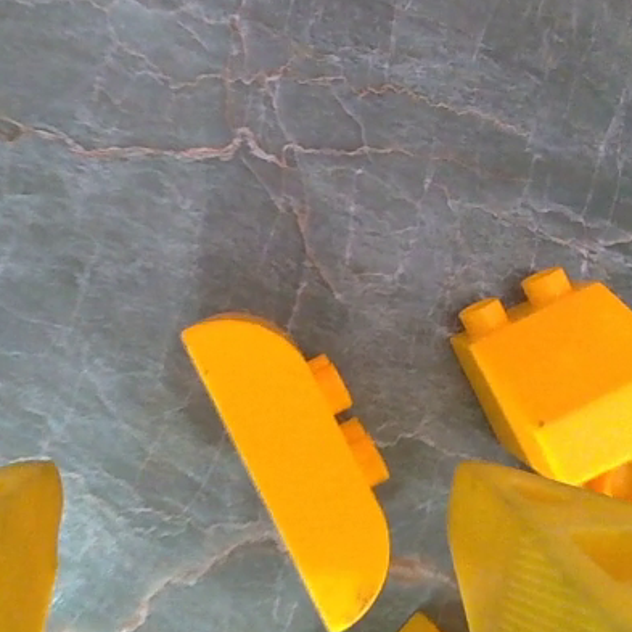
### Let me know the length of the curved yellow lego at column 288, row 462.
about 58 mm

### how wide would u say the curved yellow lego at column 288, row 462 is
about 24 mm

